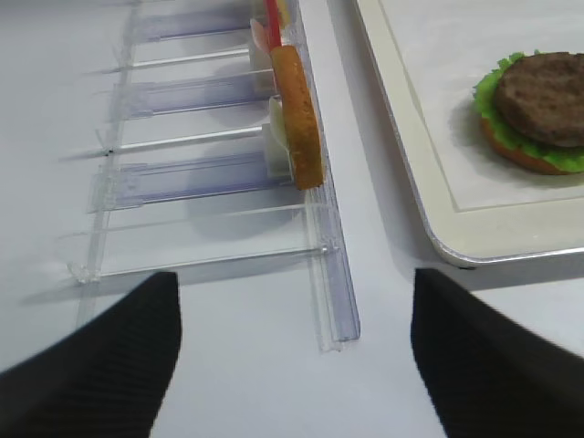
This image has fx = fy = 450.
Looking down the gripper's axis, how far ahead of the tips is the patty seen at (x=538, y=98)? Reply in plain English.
The approach depth from the fingertips to the patty seen at (x=538, y=98) is about 0.218 metres.

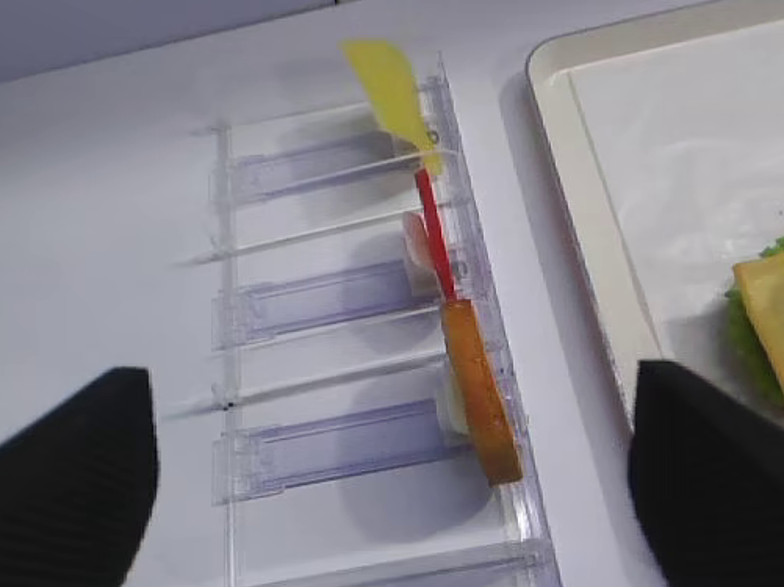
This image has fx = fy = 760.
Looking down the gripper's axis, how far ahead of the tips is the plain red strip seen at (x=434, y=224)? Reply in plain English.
The approach depth from the fingertips to the plain red strip seen at (x=434, y=224) is about 0.316 metres.

